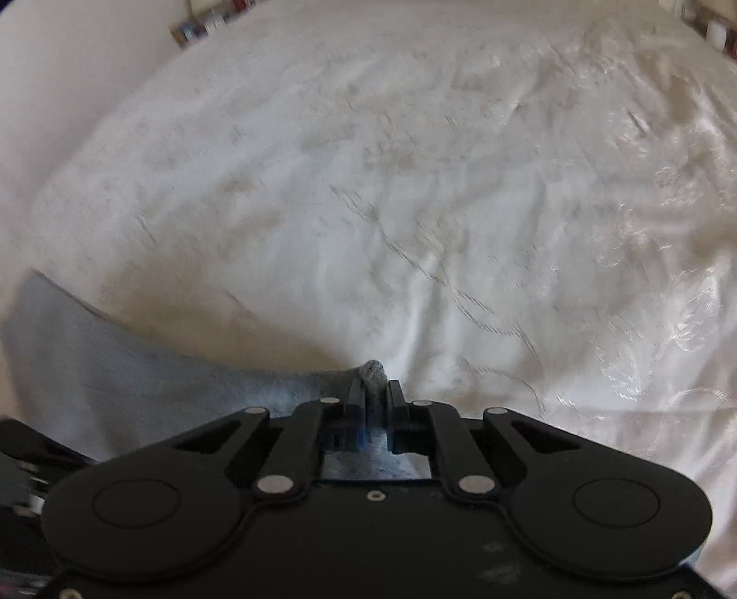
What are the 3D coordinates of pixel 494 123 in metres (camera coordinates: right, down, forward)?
(0.085, -0.137, 0.209)

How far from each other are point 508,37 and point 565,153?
0.813 feet

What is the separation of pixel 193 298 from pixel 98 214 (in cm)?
23.8

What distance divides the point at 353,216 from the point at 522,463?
0.162 metres

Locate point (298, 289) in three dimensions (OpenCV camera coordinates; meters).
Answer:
(-0.041, -0.013, 0.178)

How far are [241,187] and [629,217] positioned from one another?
0.855ft

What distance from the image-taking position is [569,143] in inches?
7.43

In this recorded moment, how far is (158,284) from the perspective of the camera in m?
0.204

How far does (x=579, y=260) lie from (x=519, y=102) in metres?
0.156

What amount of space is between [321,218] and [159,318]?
123 mm

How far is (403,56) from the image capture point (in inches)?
11.16

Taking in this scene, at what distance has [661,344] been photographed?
0.121 meters

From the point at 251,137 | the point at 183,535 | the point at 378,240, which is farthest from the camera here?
the point at 251,137

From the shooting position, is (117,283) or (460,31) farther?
(460,31)

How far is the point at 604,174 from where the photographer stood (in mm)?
171

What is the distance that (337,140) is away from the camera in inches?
8.98

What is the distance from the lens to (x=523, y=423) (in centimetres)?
8.2

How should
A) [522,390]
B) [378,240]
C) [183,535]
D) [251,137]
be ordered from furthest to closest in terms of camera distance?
[251,137] → [378,240] → [522,390] → [183,535]

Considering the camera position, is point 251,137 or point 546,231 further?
point 251,137

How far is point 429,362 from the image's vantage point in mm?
148

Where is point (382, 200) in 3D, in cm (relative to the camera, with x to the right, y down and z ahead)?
(0.4, -6.6, 19.3)

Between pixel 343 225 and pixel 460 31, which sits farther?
pixel 460 31

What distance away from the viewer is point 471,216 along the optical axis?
6.94 inches
